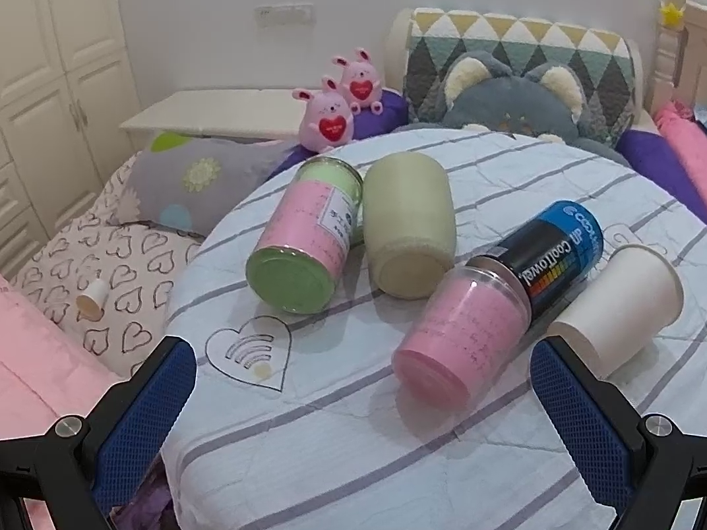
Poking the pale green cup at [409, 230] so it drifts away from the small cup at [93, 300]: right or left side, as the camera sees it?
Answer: left
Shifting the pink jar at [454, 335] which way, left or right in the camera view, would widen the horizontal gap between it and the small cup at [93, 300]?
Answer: right
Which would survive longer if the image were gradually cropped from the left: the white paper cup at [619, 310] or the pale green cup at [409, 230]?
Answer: the white paper cup
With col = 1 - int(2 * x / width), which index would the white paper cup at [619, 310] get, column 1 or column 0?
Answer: column 0
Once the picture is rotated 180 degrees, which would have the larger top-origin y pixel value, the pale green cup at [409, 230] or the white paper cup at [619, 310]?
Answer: the pale green cup
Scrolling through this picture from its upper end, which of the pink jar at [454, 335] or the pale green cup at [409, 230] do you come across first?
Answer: the pale green cup
